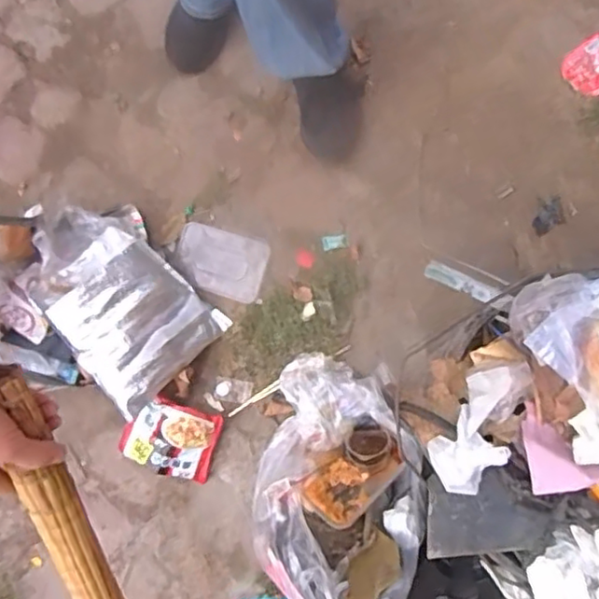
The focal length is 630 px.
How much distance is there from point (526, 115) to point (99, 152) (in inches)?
29.73

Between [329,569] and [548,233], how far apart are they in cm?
62.4

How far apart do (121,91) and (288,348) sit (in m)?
0.551

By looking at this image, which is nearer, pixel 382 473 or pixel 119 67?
pixel 382 473

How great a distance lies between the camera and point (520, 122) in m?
1.063

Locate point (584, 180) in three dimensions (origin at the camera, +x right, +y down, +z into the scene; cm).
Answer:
(48.5, -20.3, 103.1)

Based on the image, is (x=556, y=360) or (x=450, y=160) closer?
(x=556, y=360)

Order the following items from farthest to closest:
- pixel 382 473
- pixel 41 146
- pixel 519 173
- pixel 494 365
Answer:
1. pixel 41 146
2. pixel 519 173
3. pixel 382 473
4. pixel 494 365

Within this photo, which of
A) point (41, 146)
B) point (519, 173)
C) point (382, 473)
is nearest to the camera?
point (382, 473)

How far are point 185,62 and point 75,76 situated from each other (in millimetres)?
210

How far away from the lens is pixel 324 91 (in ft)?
3.415

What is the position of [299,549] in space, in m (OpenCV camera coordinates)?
(0.004, 0.338, 0.884)

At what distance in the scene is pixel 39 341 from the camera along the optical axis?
1055 millimetres

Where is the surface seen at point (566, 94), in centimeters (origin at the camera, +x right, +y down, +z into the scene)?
(45.8, -35.1, 103.5)

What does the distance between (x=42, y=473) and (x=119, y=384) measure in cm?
48.2

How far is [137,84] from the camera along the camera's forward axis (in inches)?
45.14

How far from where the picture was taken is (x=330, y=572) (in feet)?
2.838

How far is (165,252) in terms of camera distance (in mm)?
1114

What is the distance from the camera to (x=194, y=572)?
107.5 cm

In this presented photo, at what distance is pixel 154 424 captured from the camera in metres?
1.055

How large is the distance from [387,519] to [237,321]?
412 mm

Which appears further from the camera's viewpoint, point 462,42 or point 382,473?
point 462,42

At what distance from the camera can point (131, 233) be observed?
1106 mm
